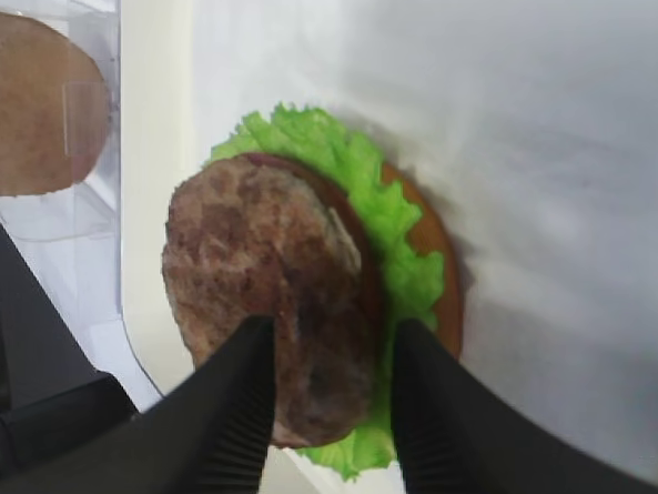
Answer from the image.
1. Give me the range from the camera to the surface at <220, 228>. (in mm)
157 millimetres
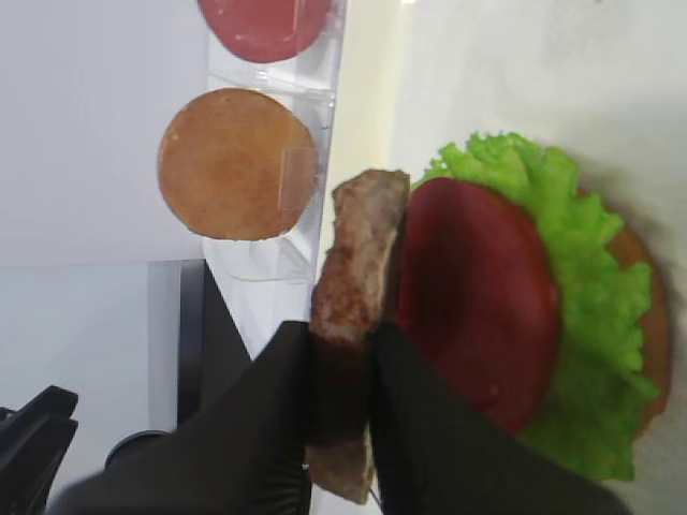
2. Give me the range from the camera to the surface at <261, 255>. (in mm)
491 millimetres
